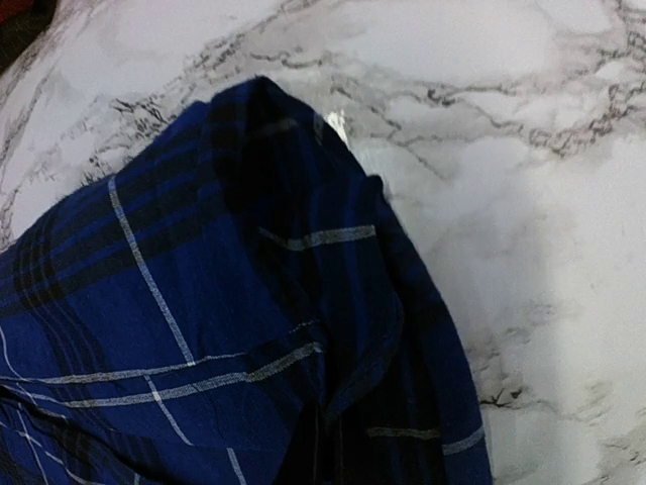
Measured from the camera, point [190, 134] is 98 mm away.
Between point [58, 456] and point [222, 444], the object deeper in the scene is point [58, 456].
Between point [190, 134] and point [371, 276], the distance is 68 mm.
